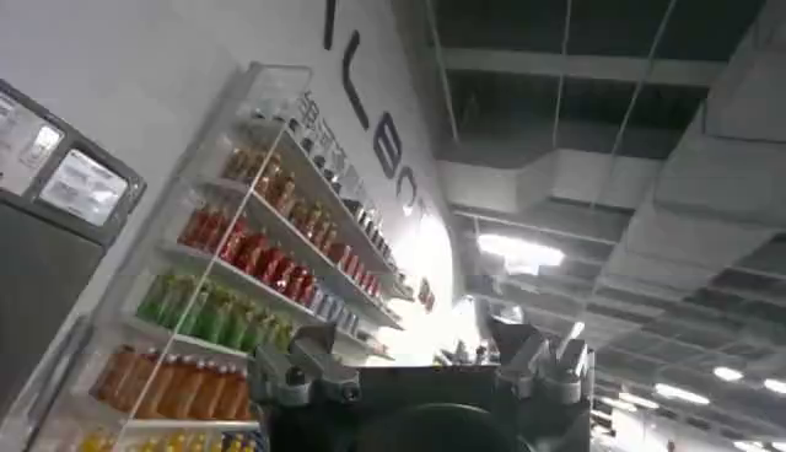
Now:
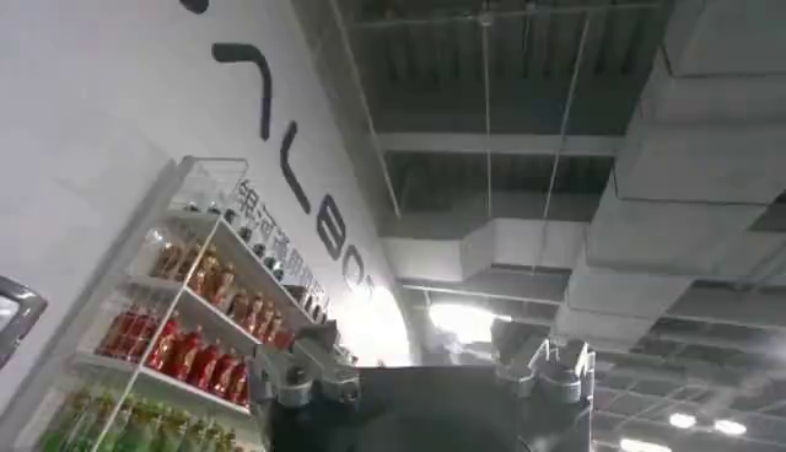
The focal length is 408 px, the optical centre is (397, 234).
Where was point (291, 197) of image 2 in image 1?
[351, 111]
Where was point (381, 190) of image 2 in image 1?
[441, 112]
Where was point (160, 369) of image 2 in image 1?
[231, 261]
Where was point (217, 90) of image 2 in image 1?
out of view
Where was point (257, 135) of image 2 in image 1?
[320, 44]
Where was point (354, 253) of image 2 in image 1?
[408, 174]
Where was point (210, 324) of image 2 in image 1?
[273, 227]
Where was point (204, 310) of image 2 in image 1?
[268, 213]
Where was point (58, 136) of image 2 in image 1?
[139, 36]
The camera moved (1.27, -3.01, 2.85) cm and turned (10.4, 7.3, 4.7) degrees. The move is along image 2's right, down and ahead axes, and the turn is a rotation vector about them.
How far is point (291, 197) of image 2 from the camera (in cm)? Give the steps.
Same point in image 1: (351, 111)
Lens distortion: small
With the camera's turn undone = (351, 111) rotated by (-10.4, -7.3, -4.7) degrees = (293, 193)
Shift in y = 193 - 197 = -4 px, too small to triangulate
Depth by eye ≈ 300.2 cm
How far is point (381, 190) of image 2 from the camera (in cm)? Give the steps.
Same point in image 1: (441, 112)
Lens distortion: small
With the camera's turn undone = (441, 112) rotated by (-10.4, -7.3, -4.7) degrees = (381, 189)
Shift in y = 189 - 190 = -1 px, too small to triangulate
Depth by eye ≈ 501.8 cm
